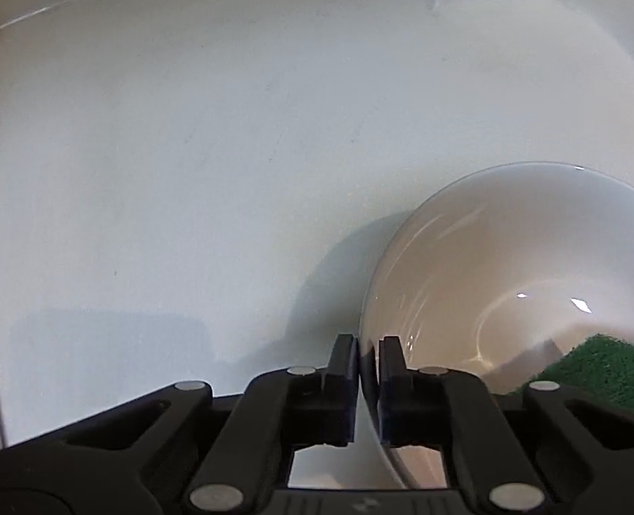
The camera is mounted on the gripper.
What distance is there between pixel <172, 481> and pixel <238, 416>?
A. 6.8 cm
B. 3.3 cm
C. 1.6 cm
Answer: C
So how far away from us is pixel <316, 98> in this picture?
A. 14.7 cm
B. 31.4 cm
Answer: B
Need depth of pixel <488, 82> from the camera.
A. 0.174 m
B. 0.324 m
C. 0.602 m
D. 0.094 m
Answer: B
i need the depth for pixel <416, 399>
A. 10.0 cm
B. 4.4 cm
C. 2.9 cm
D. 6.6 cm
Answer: A
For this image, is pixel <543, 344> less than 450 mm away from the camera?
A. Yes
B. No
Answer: A
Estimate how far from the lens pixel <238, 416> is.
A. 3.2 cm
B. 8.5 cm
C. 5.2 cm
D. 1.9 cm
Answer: B
